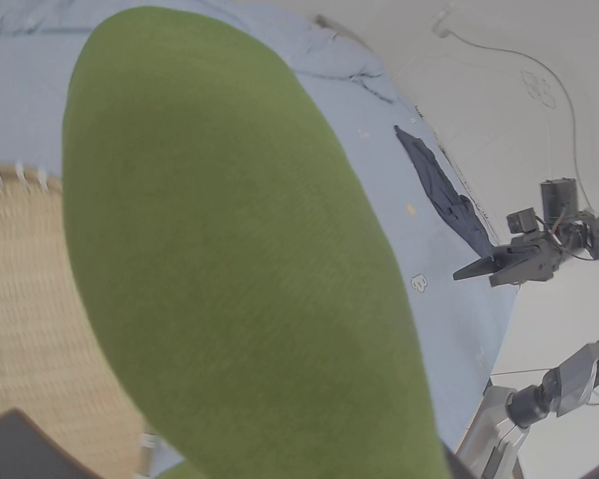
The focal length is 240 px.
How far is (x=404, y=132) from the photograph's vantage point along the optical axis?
2.492 ft

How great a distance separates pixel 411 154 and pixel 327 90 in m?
0.34

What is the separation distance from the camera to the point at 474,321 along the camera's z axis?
0.46 m

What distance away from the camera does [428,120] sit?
1036 millimetres

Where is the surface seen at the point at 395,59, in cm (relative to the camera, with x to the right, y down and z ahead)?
(54.8, -111.0, 112.7)

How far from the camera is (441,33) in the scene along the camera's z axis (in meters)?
0.85

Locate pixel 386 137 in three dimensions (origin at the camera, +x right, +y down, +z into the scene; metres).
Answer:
(0.263, -0.319, 0.659)

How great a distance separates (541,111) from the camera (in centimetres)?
57.7

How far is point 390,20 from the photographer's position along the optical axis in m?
1.10

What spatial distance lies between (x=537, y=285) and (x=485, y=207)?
433 mm

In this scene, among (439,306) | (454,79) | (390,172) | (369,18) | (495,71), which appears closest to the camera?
(439,306)

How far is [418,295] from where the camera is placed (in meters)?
0.40

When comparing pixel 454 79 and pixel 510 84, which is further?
pixel 454 79

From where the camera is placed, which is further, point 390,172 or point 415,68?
point 415,68

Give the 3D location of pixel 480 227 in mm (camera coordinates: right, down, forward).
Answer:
(659, -40, 704)

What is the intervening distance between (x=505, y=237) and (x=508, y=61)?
2.766 ft

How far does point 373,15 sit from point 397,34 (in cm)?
41.0

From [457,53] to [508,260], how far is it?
1.23 m

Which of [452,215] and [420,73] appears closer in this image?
[452,215]

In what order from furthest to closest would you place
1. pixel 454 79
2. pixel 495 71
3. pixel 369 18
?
pixel 369 18, pixel 454 79, pixel 495 71

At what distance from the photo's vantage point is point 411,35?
39.04 inches

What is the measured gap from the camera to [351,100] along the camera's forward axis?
65.5cm

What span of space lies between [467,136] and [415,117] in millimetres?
278
